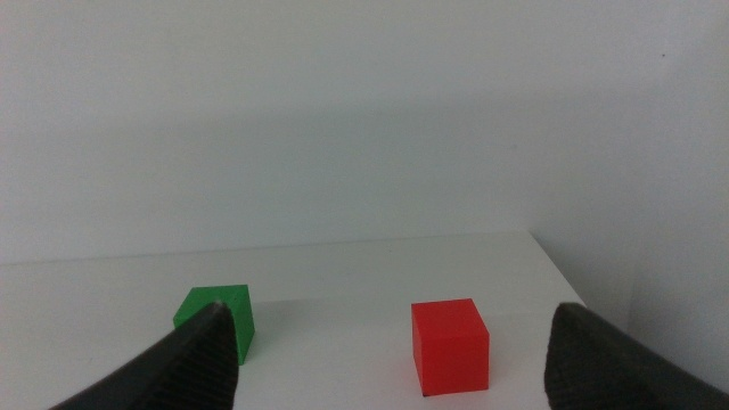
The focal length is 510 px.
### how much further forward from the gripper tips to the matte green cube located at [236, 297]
28.2 cm

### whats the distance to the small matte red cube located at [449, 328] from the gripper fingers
27.3 cm

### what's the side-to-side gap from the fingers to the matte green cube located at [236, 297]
Left: 11.7 cm

